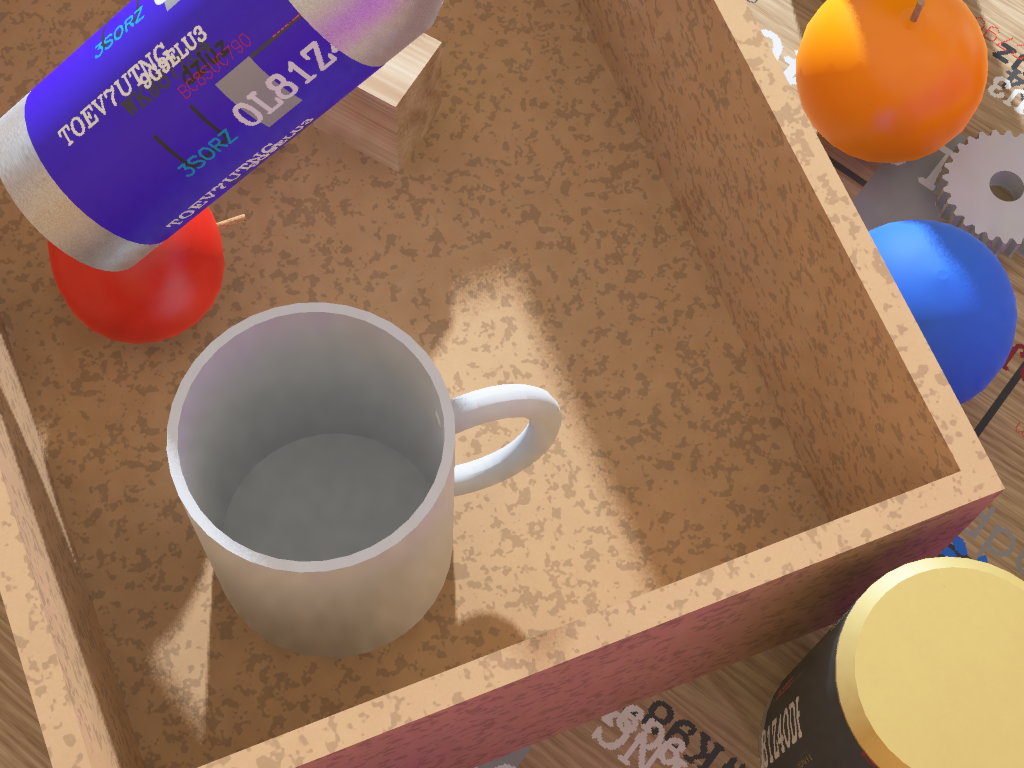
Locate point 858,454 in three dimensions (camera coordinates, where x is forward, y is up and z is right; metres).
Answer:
(0.523, -0.022, 0.109)

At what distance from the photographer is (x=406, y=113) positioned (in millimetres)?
586

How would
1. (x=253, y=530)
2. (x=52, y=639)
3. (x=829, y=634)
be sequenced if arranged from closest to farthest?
(x=52, y=639)
(x=829, y=634)
(x=253, y=530)

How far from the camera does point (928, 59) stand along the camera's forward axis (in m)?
0.573

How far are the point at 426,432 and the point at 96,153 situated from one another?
0.430 ft

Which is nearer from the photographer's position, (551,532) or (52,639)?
(52,639)

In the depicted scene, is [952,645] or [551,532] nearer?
[952,645]

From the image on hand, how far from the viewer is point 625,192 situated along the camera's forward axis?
0.614 m

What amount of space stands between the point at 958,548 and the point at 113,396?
29.7 cm

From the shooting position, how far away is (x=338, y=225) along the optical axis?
0.604m

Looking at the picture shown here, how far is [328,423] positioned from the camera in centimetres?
56.1

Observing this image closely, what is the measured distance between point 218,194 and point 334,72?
59 mm

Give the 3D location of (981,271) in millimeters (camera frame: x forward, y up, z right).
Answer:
(540, 37, 153)

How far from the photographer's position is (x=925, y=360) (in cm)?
46.5

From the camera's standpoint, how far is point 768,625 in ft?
1.665

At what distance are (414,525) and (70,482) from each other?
0.166 metres

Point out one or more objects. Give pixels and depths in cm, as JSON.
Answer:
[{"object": "mug", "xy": [333, 471], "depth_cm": 56.5}]

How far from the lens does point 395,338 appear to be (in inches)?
18.69
